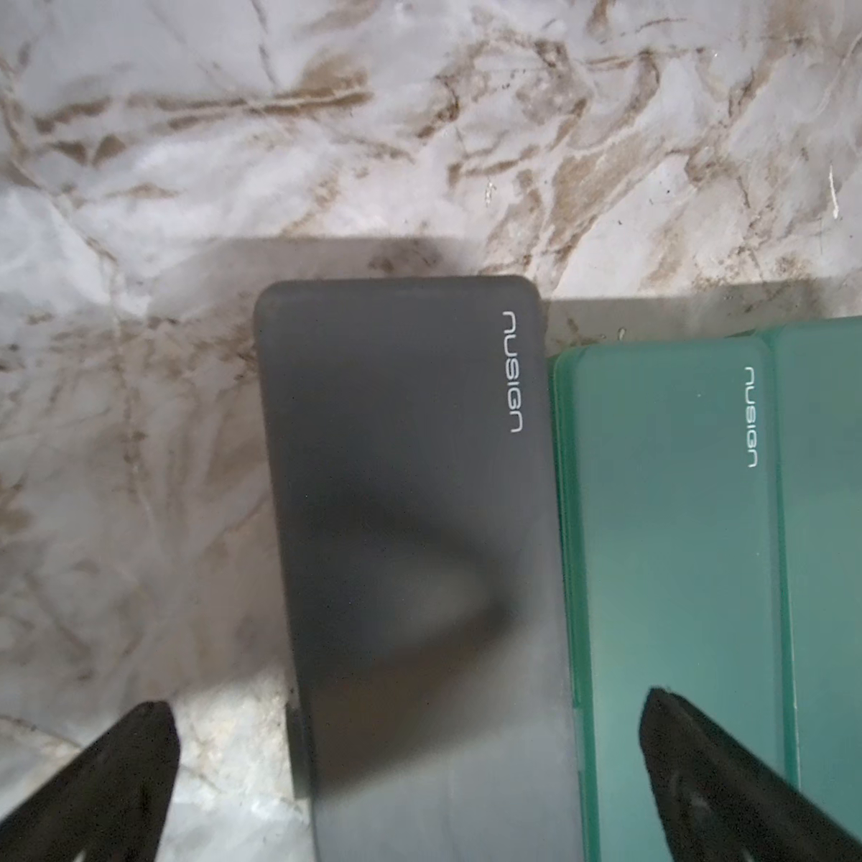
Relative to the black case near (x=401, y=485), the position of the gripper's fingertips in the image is lower.
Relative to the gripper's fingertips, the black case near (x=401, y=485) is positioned 0.2 centimeters left, 3.3 centimeters up and 2.9 centimeters forward.
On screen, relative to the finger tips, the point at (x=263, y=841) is lower.
